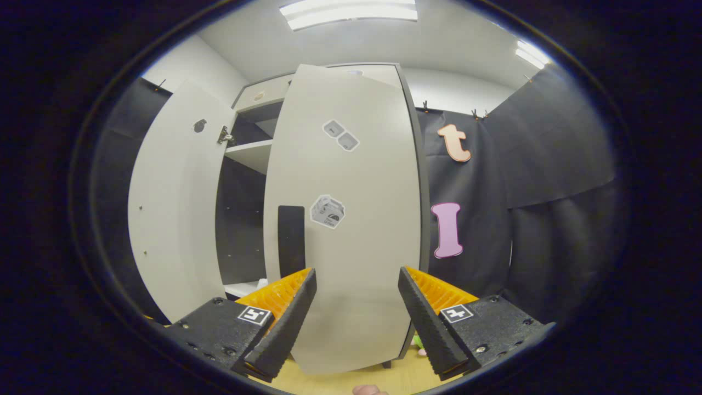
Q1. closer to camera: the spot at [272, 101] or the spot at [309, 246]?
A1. The spot at [309, 246]

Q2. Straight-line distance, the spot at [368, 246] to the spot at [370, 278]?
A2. 6.5 cm

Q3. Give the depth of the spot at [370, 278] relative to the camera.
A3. 26.7 cm

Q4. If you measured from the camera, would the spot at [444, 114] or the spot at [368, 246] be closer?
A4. The spot at [368, 246]

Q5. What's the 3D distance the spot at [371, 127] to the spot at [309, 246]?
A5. 26.2 cm

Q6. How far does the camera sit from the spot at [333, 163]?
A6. 28.3 cm

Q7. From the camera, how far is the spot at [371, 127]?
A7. 30.2 cm

